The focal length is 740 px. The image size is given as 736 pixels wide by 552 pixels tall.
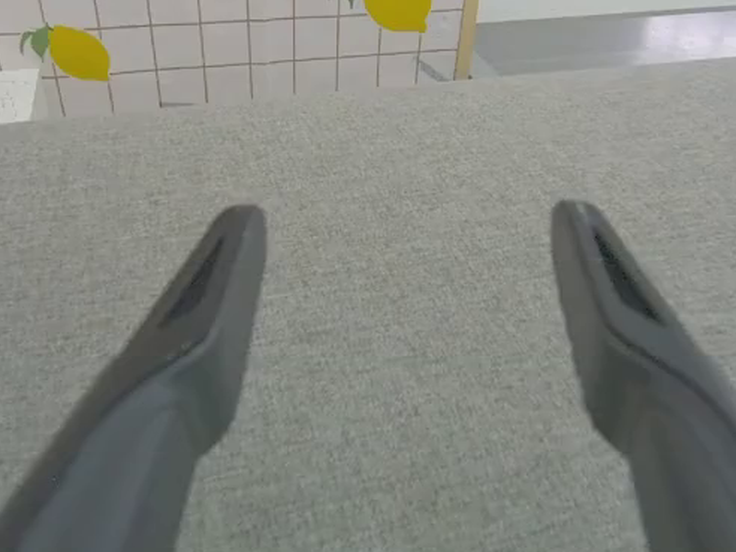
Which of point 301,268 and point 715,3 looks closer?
point 301,268

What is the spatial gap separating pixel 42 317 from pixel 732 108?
0.883 feet

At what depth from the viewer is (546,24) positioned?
105.9 centimetres

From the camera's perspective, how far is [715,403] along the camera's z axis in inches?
3.32

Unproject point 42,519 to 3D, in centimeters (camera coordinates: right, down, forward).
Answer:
(-2.8, 2.1, 6.7)

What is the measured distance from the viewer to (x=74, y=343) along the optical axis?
18.3cm

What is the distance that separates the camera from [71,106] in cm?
76.3

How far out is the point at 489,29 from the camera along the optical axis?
1.036 meters

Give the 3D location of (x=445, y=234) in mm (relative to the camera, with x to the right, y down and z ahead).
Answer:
(23, -13, 222)

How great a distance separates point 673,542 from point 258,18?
752 mm

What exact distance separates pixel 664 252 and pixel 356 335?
99 mm

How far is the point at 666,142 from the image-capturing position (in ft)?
0.893

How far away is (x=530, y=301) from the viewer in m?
0.200

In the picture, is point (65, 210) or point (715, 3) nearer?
point (65, 210)

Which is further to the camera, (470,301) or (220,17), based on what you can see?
(220,17)

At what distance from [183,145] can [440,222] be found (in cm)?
9.7

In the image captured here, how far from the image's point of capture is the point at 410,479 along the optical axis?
0.159m

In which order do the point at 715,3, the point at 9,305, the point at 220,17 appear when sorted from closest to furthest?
1. the point at 9,305
2. the point at 220,17
3. the point at 715,3

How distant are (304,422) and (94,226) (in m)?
0.095

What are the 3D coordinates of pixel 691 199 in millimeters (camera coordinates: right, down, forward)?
(108, -26, 243)

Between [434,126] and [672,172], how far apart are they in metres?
0.087

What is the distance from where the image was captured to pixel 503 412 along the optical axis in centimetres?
17.3

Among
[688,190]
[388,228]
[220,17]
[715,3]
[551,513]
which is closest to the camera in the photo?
[551,513]
